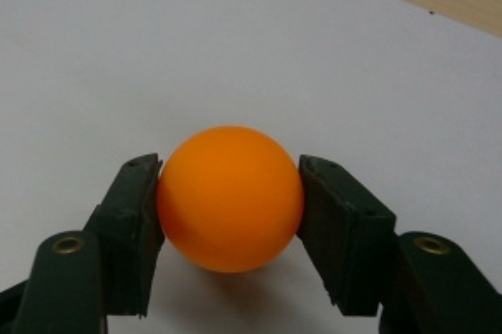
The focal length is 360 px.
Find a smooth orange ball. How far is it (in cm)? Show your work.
Pixel: (230, 185)
Edge pixels: (179, 148), (281, 250)
Span in the image = √((281 − 179)² + (250 − 148)²) = 144 px
Physical span ≈ 3.3 cm
Depth = focal length × physical span ÷ span in the image = 360 × 3.3 ÷ 144 = 8.2 cm
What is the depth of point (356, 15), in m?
0.19
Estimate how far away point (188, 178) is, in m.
0.08
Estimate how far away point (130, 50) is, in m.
0.17
